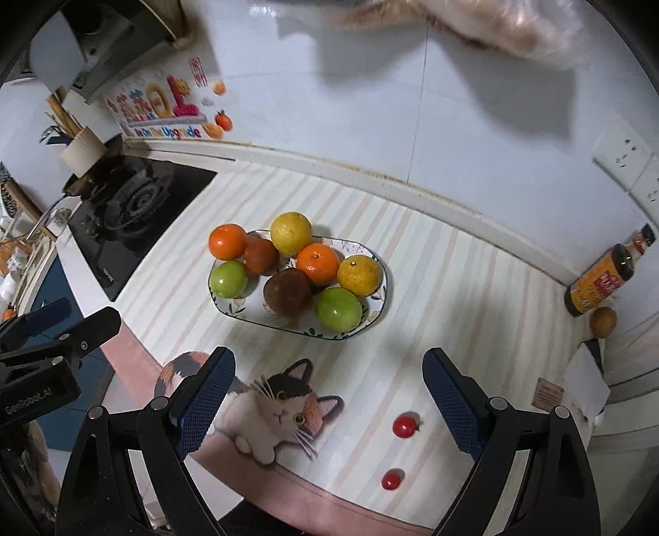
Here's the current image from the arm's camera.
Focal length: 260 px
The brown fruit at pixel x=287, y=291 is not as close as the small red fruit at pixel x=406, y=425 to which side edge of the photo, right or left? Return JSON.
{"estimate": "right"}
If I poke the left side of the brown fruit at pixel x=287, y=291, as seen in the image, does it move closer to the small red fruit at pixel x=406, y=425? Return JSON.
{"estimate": "yes"}
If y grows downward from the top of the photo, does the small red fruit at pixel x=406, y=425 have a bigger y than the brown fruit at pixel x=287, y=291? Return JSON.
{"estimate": "yes"}
